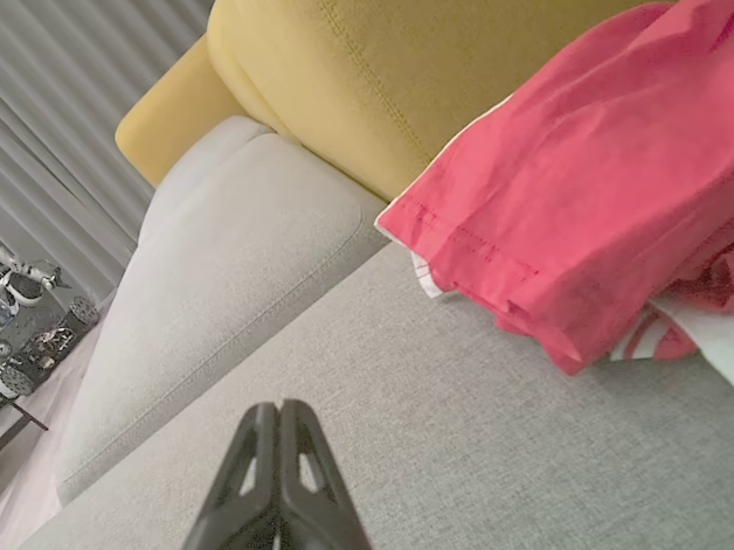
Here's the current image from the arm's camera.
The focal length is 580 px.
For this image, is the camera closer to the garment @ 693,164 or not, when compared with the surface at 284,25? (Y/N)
Y
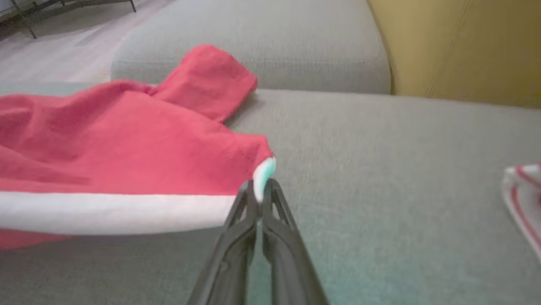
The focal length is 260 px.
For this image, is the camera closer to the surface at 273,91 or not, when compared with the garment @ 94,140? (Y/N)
N
